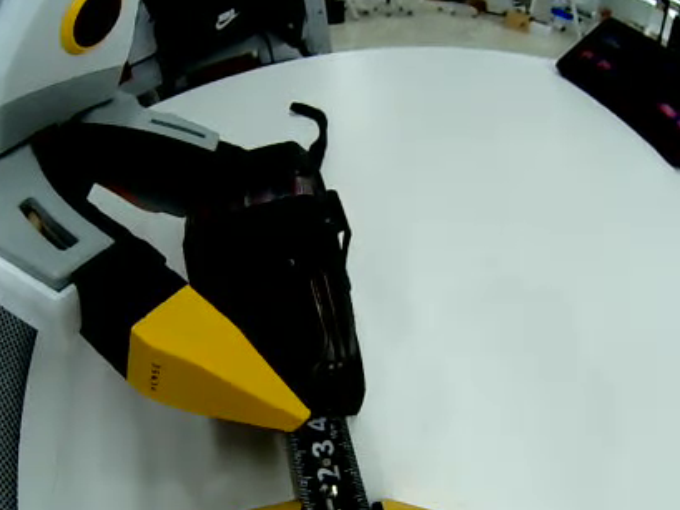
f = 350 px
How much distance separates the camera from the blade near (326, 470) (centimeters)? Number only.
10.0

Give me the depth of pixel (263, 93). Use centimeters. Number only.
35.0

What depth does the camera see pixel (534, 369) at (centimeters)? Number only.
13.6

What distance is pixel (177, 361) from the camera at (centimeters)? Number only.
7.9

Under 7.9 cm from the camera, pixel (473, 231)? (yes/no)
No

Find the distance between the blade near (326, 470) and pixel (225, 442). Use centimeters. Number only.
5.7

